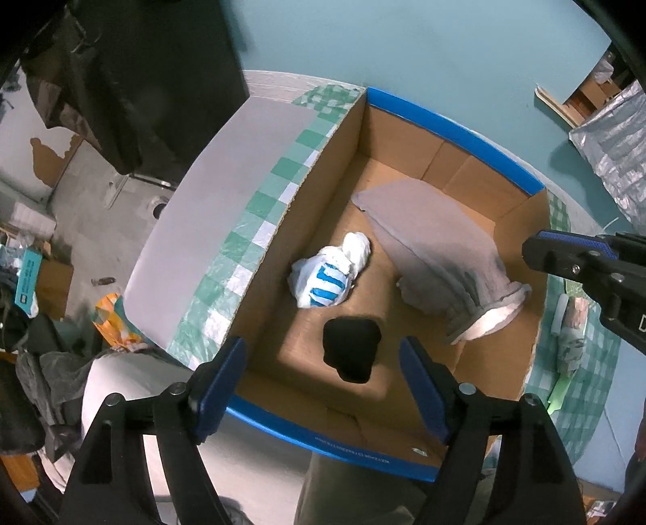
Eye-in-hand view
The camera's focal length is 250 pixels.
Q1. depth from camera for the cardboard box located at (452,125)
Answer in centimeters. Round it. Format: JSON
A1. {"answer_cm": 19}

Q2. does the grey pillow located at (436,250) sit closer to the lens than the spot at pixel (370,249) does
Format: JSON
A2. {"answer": true}

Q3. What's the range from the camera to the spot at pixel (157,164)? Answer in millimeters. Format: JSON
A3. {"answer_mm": 725}

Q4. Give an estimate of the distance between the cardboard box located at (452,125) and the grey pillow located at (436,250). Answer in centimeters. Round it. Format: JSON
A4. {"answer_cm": 13}

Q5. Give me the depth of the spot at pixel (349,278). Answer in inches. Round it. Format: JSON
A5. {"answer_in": 9}

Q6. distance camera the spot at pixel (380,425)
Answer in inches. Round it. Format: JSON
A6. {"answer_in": 9}

